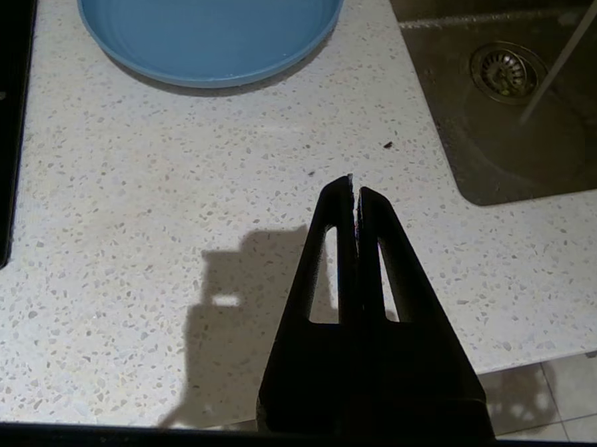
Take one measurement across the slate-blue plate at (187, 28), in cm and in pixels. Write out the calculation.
Real size ≈ 17.4 cm
Edges: (86, 28), (333, 28)
Apparent size = 333 - 86 = 247 px
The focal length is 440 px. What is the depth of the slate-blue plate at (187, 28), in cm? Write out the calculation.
Distance from the camera = focal length · real size / apparent size = 440 · 17.4 / 247 = 31.0 cm
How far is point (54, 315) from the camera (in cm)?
25.1
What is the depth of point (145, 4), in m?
0.342
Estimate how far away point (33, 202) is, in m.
0.278
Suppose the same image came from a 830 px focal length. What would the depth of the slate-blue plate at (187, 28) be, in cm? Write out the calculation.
Distance from the camera = focal length · real size / apparent size = 830 · 17.4 / 247 = 58.5 cm
